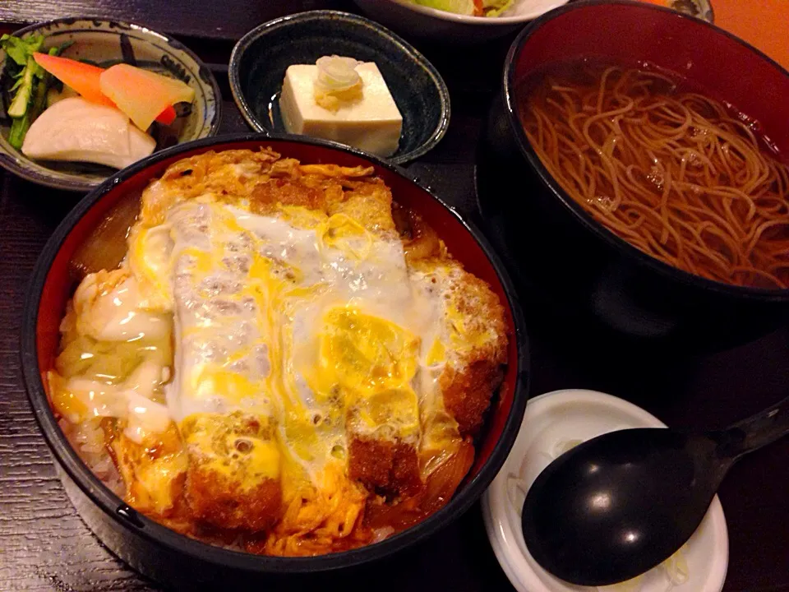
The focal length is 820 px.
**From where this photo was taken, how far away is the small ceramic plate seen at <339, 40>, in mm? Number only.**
385

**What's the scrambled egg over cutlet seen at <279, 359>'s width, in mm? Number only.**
125

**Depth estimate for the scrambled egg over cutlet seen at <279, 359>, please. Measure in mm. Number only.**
231

